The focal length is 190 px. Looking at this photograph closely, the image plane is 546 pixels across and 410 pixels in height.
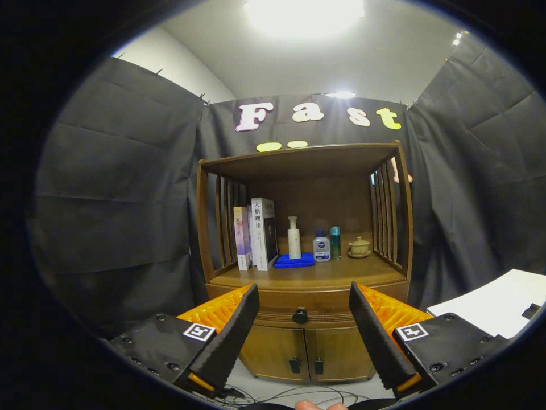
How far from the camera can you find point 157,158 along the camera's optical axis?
3.210ft

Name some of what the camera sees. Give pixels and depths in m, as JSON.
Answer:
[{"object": "drawer", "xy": [281, 315], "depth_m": 0.409}, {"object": "blue cloth", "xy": [294, 261], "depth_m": 0.602}]

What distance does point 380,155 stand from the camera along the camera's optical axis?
0.459 meters

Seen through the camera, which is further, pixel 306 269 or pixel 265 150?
pixel 265 150

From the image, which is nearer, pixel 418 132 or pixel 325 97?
pixel 418 132

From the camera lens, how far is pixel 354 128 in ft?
4.084

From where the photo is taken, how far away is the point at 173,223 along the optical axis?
0.978m

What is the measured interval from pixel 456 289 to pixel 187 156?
6.480 feet

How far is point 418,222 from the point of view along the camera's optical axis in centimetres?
98.9

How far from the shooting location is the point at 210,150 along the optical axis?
1.246m

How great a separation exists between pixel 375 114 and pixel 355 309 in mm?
1751

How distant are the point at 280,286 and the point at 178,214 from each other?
83.7 centimetres

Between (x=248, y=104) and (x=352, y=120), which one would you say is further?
(x=248, y=104)

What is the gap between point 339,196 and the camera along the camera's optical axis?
2.433 feet

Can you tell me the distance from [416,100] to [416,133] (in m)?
0.472

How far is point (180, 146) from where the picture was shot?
1150mm

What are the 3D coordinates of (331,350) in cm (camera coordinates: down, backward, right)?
(45.6, -33.5, 13.2)

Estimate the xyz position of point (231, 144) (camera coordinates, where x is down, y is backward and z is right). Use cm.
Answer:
(-50.5, -128.6, -31.8)
